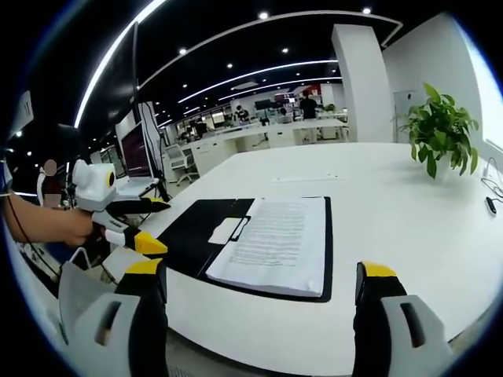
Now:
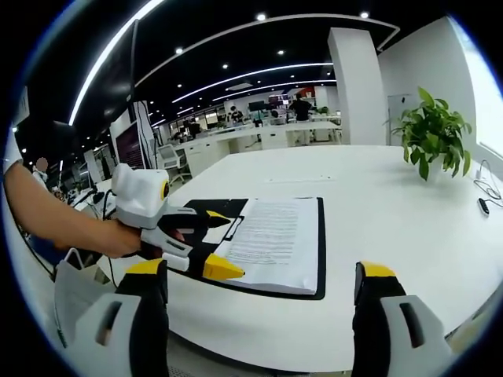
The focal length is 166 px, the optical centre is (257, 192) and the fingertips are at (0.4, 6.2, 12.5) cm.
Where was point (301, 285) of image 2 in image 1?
[307, 287]
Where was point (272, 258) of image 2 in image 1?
[278, 259]
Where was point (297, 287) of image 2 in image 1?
[302, 290]
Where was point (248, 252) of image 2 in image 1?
[254, 253]
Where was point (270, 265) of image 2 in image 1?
[276, 266]
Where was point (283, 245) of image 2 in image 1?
[289, 246]
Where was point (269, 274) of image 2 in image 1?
[274, 276]
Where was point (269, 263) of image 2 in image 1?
[275, 264]
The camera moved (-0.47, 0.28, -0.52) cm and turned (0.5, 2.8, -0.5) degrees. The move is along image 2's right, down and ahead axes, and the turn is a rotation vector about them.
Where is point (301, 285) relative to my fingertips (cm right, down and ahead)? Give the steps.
Same point in image 1: (307, 287)
Lens distortion: too large to triangulate
Depth ≈ 22.3 cm
Right of the camera ≈ 6.8 cm
Down from the camera ≈ 14.5 cm
From the fingertips = (right, down, depth) − fingertips = (6.8, 14.5, 22.3) − (0.4, 6.2, 12.5) = (6.4, 8.3, 9.8) cm
Between the fingers? no
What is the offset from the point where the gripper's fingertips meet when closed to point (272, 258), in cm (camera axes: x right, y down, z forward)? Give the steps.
Same point in image 1: (278, 259)
Lens distortion: small
With the camera's turn undone = (278, 259) rotated by (-0.5, -2.8, 0.5) degrees = (269, 261)
Shift in x = 269 − 272 = -3 px, too small to triangulate
Depth ≈ 28.9 cm
Right of the camera ≈ 2.7 cm
Down from the camera ≈ 12.2 cm
From the fingertips = (right, down, depth) − fingertips = (2.7, 12.2, 28.9) − (0.4, 6.2, 12.5) = (2.3, 6.0, 16.4) cm
Between the fingers? no
